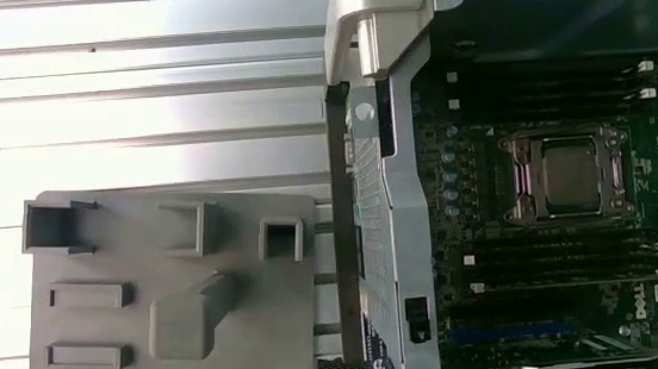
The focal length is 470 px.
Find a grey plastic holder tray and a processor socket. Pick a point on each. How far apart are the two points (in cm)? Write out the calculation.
Grey plastic holder tray: pixel (175, 296), depth ≈ 23.7 cm
Processor socket: pixel (568, 168), depth ≈ 35.5 cm
Gap in the image plane ≈ 27.1 cm
Depth gap = 35.5 − 23.7 = 11.8 cm
Total distance = √(gap in the image plane² + depth gap²) = √(27.1² + 11.8²) = 29.6 cm
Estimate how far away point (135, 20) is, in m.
0.376
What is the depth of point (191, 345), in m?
0.226
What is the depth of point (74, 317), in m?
0.358
